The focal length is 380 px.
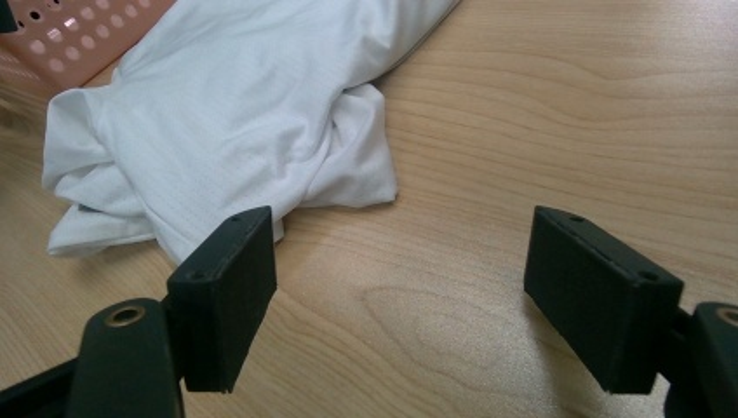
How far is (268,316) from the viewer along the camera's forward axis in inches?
5.13

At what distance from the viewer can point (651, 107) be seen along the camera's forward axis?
136mm

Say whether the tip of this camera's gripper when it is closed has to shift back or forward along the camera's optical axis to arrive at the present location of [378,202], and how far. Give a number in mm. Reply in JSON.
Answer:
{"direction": "forward", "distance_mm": 29}

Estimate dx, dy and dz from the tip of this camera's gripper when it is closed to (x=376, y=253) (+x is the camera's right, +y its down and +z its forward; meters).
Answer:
(-0.006, 0.007, 0.021)

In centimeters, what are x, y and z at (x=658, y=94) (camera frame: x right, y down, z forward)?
(10.8, -4.3, 13.8)

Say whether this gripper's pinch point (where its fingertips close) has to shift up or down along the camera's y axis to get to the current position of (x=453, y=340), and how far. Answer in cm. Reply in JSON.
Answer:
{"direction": "down", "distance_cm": 2.9}

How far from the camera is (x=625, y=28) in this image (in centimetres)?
16.4

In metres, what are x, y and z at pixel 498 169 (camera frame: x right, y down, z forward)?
(0.048, -0.015, 0.139)

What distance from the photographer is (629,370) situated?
6.5 cm

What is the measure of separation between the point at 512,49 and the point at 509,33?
13 mm

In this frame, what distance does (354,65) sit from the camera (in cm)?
16.2

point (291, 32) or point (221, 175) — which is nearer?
point (221, 175)

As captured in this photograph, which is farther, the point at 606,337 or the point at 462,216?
the point at 462,216

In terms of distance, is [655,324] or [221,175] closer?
[655,324]

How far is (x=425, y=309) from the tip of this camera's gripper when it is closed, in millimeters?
24

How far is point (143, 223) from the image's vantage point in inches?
6.18

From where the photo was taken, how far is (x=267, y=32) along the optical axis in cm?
18.1

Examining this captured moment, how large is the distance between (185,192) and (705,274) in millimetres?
165

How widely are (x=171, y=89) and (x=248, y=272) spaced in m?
0.131

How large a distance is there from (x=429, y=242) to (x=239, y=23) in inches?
6.04

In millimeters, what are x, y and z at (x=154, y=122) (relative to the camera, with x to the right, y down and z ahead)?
(-90, -37, 159)

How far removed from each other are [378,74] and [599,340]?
14.2cm

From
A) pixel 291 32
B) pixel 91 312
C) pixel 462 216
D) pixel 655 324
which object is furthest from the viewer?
pixel 291 32

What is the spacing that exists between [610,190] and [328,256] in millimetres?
97

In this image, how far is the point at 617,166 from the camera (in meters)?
0.126

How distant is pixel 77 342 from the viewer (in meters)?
0.147

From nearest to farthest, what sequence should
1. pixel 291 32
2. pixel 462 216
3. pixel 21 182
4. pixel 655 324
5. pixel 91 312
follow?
pixel 655 324, pixel 462 216, pixel 91 312, pixel 291 32, pixel 21 182
